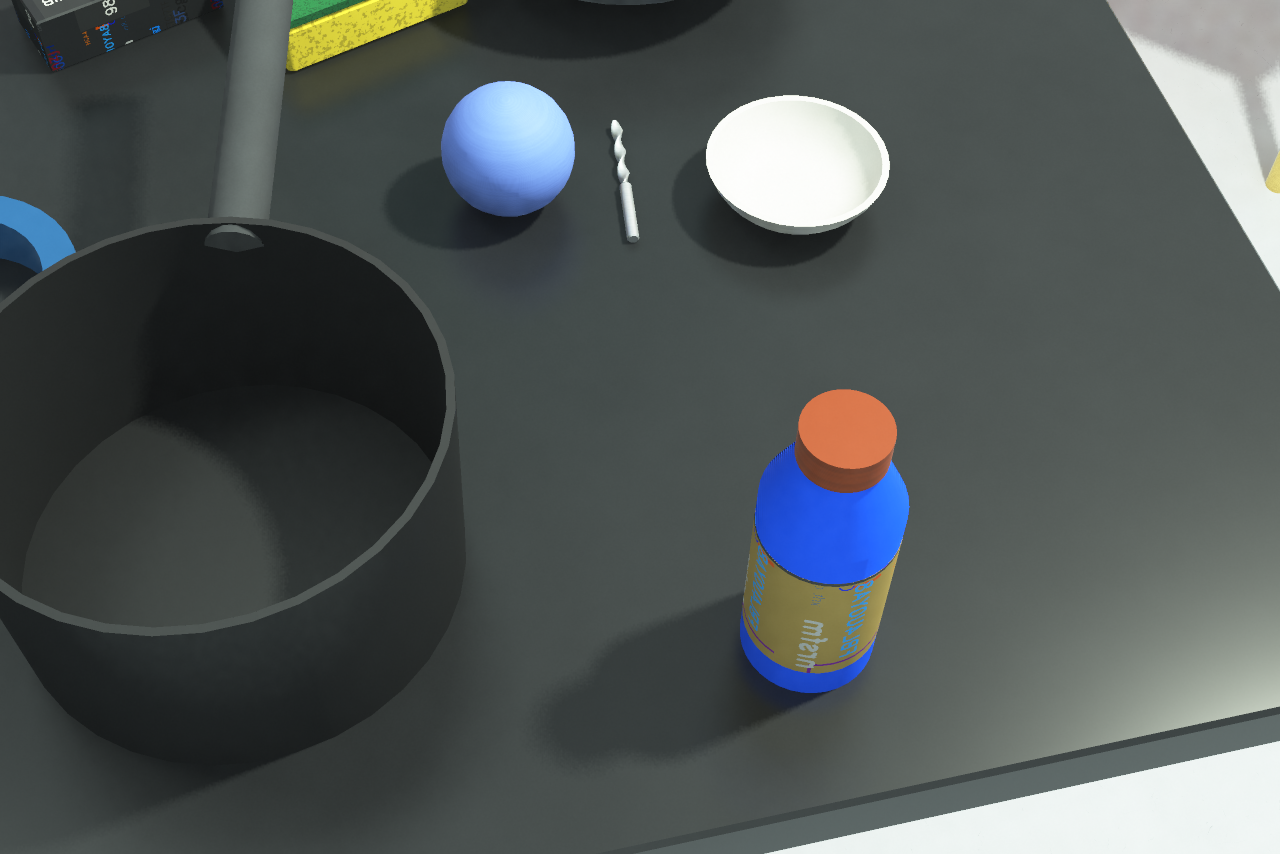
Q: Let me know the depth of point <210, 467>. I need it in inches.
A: 25.6 inches
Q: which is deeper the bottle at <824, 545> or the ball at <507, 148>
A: The ball
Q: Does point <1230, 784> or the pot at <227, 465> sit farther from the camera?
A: Point <1230, 784>
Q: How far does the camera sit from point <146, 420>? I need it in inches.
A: 26.1 inches
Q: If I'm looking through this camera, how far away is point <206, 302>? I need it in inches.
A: 24.9 inches
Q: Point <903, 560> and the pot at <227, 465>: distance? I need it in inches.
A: 10.2 inches
